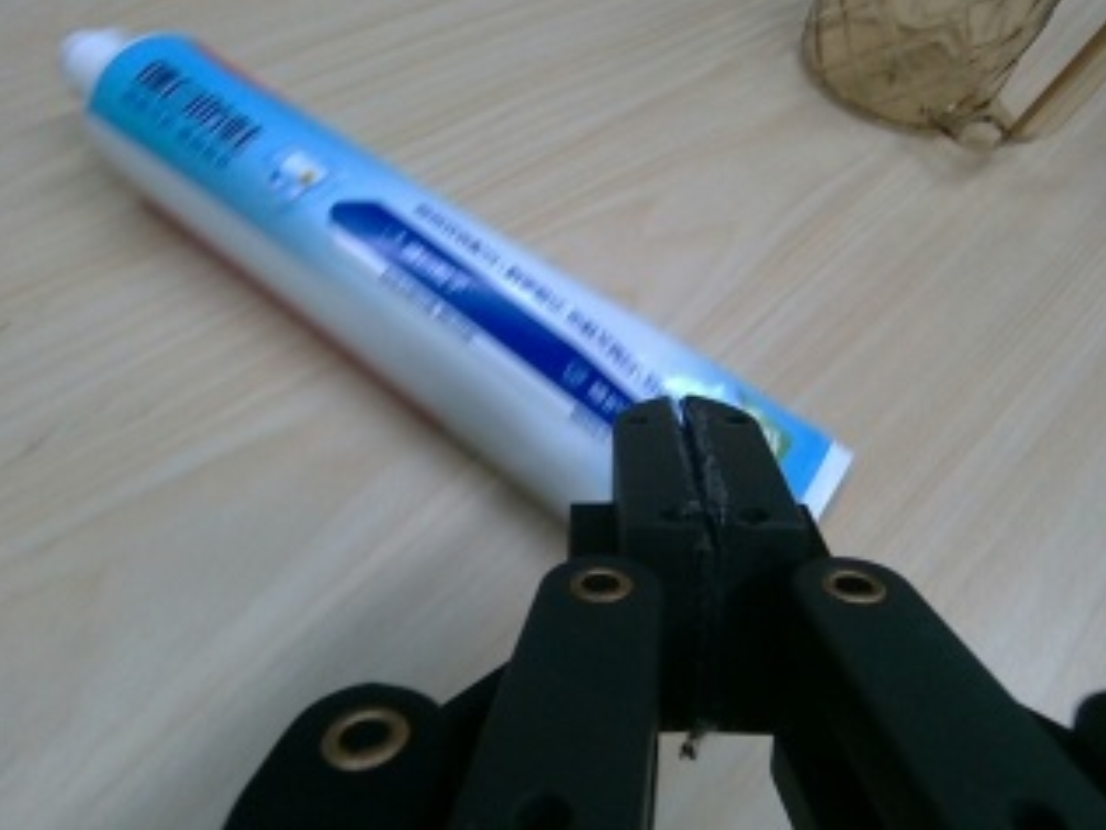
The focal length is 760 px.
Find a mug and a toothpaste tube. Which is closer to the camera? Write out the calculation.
Mug: at (915, 50), depth ≈ 23.7 cm
Toothpaste tube: at (512, 351), depth ≈ 15.1 cm
Depths: 15.1 < 23.7
Answer: toothpaste tube
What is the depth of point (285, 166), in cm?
16.2
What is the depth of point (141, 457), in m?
0.154
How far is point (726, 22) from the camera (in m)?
0.278
